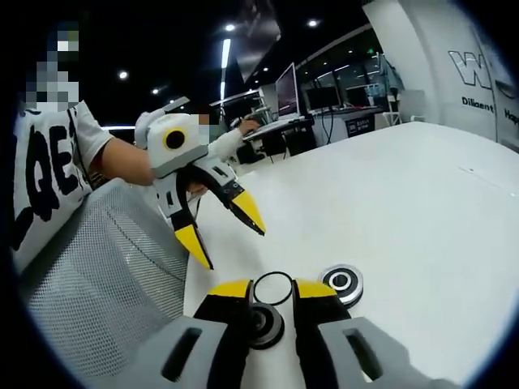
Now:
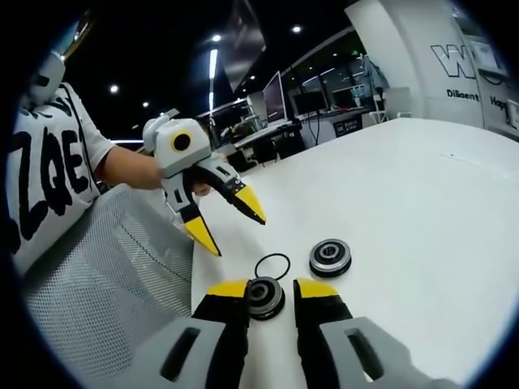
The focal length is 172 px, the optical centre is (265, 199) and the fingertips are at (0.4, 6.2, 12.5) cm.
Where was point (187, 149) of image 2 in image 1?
[181, 147]
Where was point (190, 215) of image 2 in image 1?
[182, 223]
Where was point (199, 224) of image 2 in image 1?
[191, 233]
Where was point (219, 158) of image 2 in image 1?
[217, 156]
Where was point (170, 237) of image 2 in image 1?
[165, 237]
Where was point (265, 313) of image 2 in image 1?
[264, 344]
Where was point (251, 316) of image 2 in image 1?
[251, 346]
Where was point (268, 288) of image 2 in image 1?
[267, 318]
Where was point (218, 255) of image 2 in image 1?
[210, 269]
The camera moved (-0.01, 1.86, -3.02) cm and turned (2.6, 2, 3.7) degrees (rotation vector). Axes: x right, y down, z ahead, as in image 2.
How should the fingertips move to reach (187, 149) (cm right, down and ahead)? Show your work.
In image 1: (181, 147)
Lens distortion: significant, but it mostly cancels in the depth
Corrected for the turn = (181, 147) rotated by (-2.6, -2, -3.7) degrees = (172, 160)
Disparity in x = 172 - 187 = -15 px
Pixels from centre = 172 - 265 = -93 px
Depth = (focal length * move right - pixels from centre * move ahead) / disparity = (172 * (-0.01) - (-93) * (-3.02)) / (-15) = (-1.72 - 280.86) / (-15) = -282.58 / (-15) = 18.8 cm
Right of the camera ~ -9.5 cm
Down from the camera ~ -6.1 cm
From the fingertips = (right, down, depth) - fingertips = (-9.5, -6.1, 18.8) - (0.4, 6.2, 12.5) = (-9.9, -12.3, 6.3) cm
Between the fingers? no
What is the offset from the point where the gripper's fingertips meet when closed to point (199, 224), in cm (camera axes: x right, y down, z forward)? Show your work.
In image 1: (191, 233)
Lens distortion: too large to triangulate
Estimated depth ~ 17.2 cm
Right of the camera ~ -7.0 cm
Down from the camera ~ 2.6 cm
From the fingertips = (right, down, depth) - fingertips = (-7.0, 2.6, 17.2) - (0.4, 6.2, 12.5) = (-7.4, -3.6, 4.7) cm
Between the fingers? no
